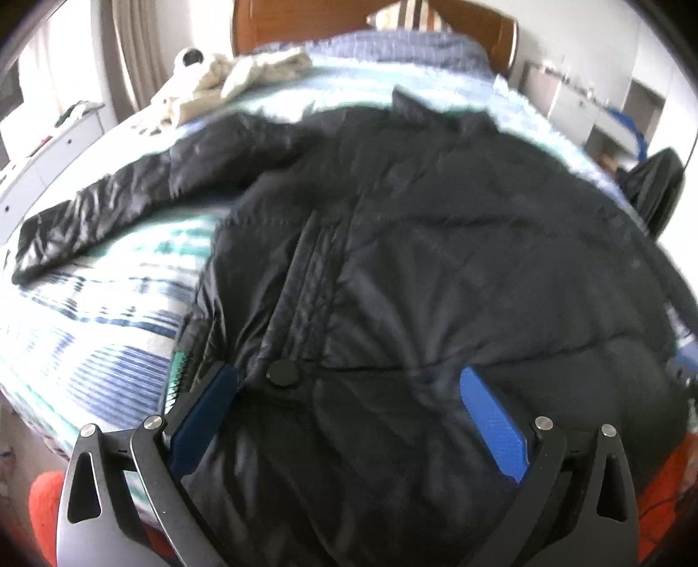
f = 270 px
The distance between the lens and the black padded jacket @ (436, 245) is 168 mm.
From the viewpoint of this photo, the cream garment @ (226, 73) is 491 mm away.
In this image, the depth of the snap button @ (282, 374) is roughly 117 mm.
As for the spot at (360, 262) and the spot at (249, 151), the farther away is the spot at (249, 151).
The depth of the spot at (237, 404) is 105 mm.
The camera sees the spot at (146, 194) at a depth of 208 mm.
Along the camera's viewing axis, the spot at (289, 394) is 111 mm out.
